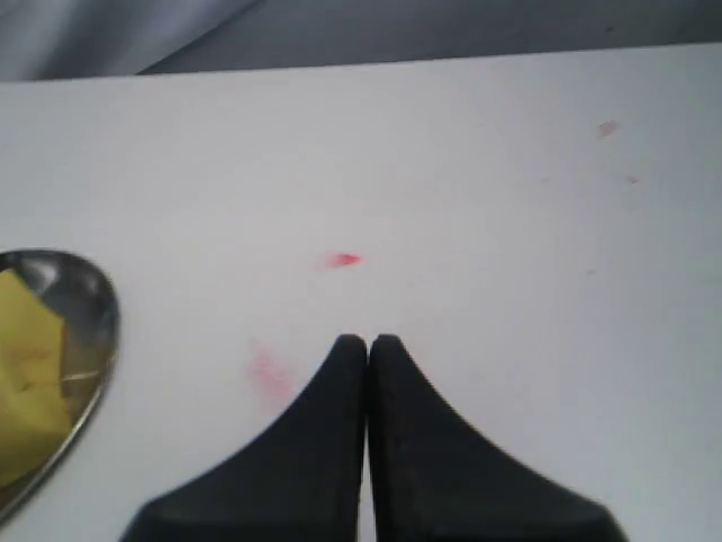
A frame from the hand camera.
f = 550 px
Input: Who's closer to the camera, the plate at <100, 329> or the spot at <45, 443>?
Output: The spot at <45, 443> is nearer the lens.
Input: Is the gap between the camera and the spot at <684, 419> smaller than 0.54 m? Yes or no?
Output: yes
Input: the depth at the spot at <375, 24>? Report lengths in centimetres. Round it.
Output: Looks like 90 cm.
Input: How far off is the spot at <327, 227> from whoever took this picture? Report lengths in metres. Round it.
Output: The camera is 0.46 m from the spot at <327, 227>.
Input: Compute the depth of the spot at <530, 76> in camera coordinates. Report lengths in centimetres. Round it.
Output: About 57 cm from the camera.
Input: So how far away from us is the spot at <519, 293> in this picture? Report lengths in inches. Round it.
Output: Estimated at 15 in.
